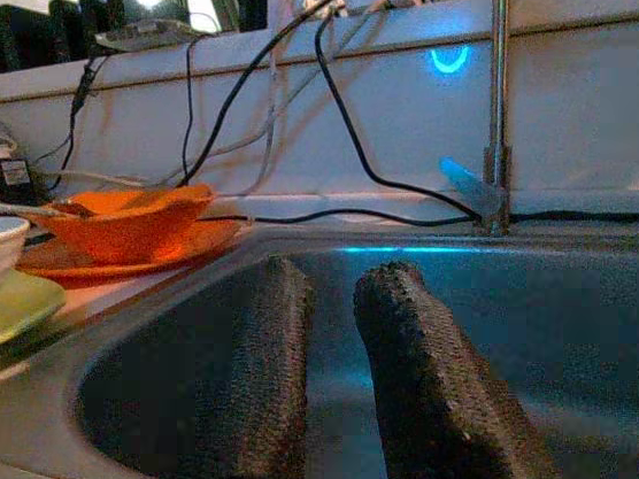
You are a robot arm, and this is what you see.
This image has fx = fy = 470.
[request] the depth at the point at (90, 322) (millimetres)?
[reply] 313 mm
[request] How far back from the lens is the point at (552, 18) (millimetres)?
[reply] 434 mm
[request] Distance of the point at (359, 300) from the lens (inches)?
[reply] 4 in
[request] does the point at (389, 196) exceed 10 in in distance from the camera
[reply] yep
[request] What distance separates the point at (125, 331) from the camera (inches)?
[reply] 12 in
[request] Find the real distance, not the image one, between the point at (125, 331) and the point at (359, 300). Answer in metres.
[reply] 0.25 m
